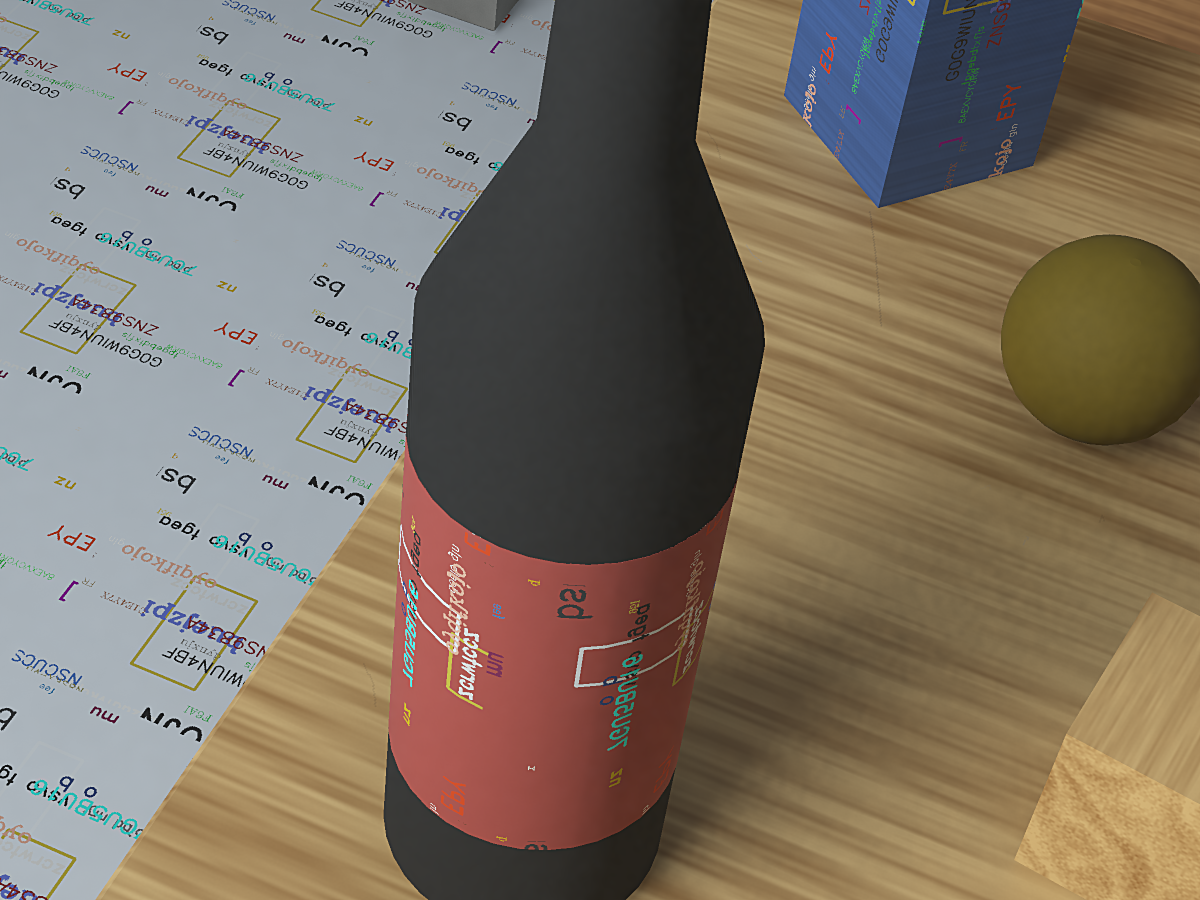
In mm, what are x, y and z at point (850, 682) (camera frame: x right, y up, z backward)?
(73, -68, -681)

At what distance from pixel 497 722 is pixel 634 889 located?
98 millimetres

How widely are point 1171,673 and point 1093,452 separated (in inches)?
5.86

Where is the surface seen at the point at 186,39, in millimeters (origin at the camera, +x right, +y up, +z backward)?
(-330, 327, -1867)

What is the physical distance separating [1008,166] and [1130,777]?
0.31 m

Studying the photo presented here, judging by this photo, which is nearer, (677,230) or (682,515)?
(677,230)

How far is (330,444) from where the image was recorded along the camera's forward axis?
5.194ft

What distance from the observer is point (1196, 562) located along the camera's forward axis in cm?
72.7

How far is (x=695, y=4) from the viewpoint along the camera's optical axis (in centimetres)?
43.1

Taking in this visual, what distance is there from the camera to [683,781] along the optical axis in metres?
0.65

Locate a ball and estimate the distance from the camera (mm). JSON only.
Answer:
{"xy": [1105, 340], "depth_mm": 711}

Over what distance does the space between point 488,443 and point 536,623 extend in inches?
2.10

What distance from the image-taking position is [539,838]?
0.58 m

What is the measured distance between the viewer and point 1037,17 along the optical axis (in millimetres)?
794

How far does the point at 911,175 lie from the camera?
822mm

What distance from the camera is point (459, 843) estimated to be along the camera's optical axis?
589mm

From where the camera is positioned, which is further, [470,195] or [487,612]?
[470,195]

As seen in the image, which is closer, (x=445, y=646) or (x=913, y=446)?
(x=445, y=646)
